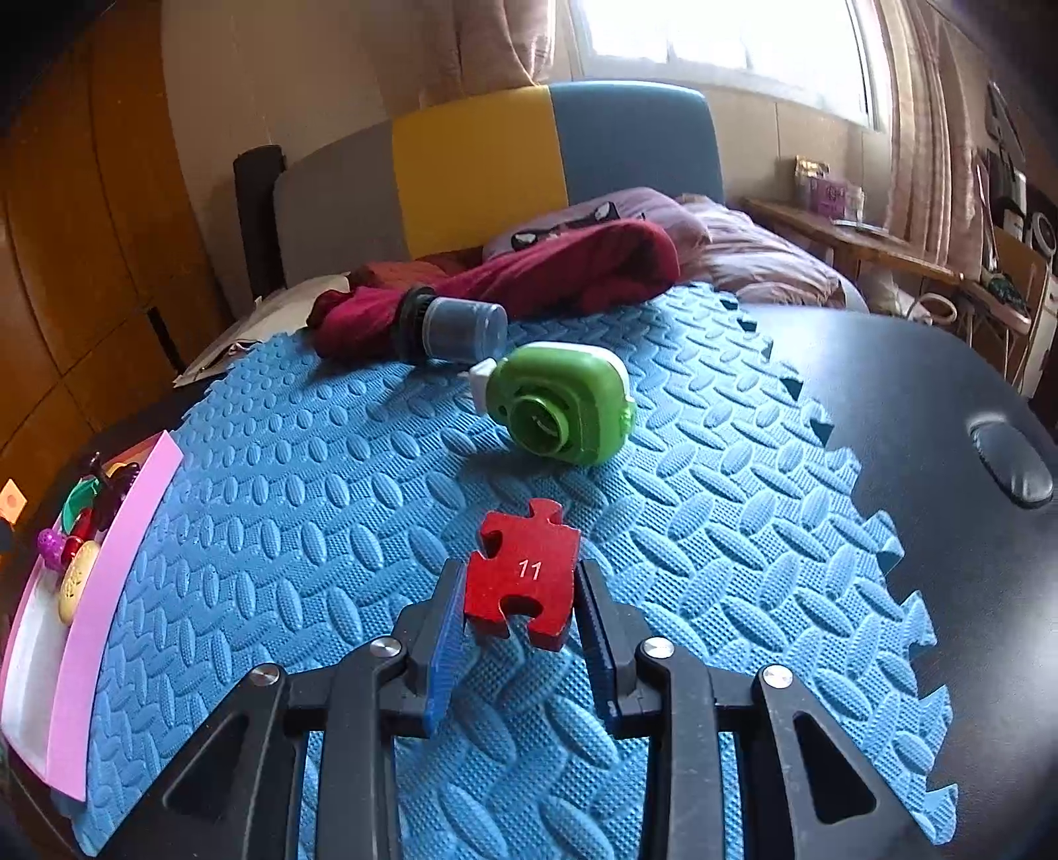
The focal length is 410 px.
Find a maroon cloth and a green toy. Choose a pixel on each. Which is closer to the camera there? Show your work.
Maroon cloth: at (593, 270), depth ≈ 28.0 cm
Green toy: at (563, 401), depth ≈ 16.2 cm
Compare the depths: 16.2 < 28.0
Closer: green toy
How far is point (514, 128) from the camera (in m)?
0.67
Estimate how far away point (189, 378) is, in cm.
55.6
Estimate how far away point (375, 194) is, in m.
0.76
